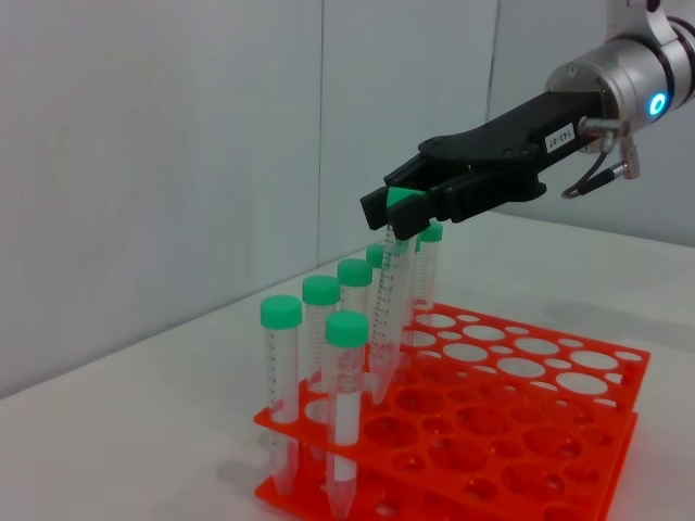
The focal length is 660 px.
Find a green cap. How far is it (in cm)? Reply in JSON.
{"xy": [345, 326], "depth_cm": 31.3}
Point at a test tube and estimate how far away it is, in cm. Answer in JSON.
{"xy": [280, 309], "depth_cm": 32.7}
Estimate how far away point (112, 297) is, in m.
0.523
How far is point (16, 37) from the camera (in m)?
0.417
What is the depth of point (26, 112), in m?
0.434
